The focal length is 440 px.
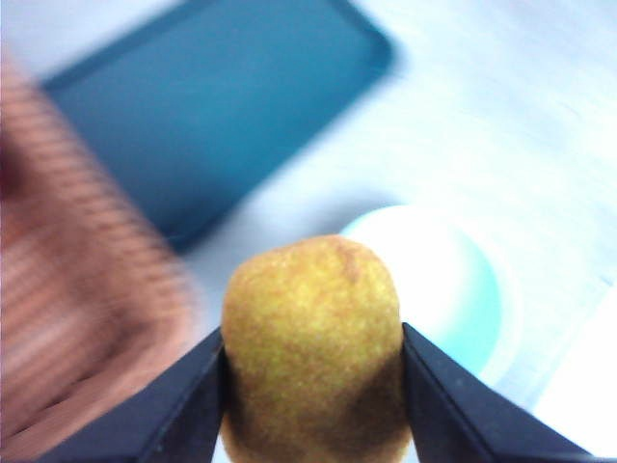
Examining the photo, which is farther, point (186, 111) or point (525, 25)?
point (525, 25)

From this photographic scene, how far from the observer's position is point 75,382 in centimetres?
26.1

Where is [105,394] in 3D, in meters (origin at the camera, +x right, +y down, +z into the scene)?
(-0.103, 0.080, 0.217)

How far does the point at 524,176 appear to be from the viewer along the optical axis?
0.372m

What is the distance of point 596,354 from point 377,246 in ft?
0.620

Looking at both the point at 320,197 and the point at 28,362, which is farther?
the point at 320,197

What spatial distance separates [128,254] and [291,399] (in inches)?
6.87

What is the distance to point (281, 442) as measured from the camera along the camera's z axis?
9.6cm

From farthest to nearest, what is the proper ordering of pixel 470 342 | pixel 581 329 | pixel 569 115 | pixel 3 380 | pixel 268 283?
1. pixel 569 115
2. pixel 581 329
3. pixel 470 342
4. pixel 3 380
5. pixel 268 283

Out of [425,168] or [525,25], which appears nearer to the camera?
[425,168]

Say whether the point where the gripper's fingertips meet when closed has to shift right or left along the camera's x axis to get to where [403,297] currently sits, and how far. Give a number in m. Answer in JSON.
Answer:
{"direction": "right", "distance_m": 0.064}

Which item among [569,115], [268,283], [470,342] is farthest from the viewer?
[569,115]

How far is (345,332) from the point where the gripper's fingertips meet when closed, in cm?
2.8

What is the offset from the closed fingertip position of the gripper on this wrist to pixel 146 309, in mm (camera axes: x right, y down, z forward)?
(-99, 15, 132)

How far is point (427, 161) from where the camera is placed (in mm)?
359

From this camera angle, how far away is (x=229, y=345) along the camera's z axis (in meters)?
0.103

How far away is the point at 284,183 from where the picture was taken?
1.085 feet

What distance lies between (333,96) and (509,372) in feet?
0.822

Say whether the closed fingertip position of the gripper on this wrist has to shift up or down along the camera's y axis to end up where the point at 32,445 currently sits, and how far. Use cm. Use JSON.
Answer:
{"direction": "down", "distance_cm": 7.9}

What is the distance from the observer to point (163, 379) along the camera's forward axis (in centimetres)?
9.1

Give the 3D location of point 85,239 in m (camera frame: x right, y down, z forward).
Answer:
(-0.138, 0.005, 0.264)

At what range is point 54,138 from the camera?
0.248m

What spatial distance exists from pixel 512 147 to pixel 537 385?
0.636 ft

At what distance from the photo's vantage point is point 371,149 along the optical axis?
1.157 ft

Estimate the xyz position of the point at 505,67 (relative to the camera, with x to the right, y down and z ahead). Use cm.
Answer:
(17.3, -15.1, 40.2)

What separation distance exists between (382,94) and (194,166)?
16.7cm

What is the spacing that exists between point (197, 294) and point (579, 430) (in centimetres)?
29.1
